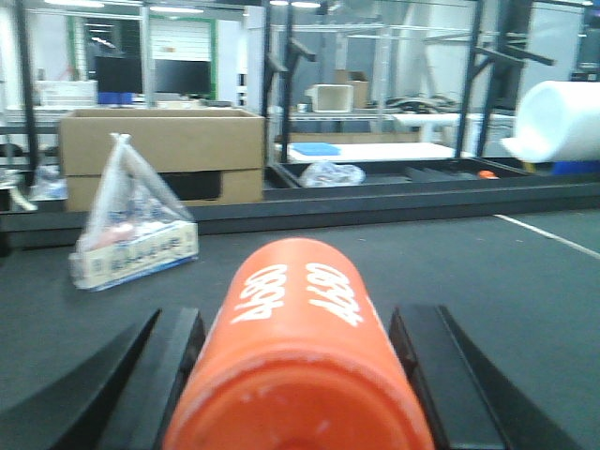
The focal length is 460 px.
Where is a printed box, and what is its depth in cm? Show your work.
Location: (130, 233)
Edge pixels: (92, 207), (197, 246)
Size in pixels = sqrt((197 - 92)^2 + (246 - 207)^2) = 112 px
Actual size: about 21.5 cm
Distance from the camera = focal length * actual size / size in pixels = 460 * 21.5 / 112 = 88.3 cm
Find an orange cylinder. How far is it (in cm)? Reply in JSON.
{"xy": [295, 366], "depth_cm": 8.8}
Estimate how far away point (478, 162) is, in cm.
222.1
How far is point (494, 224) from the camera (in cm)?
123.5
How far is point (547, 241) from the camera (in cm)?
113.0
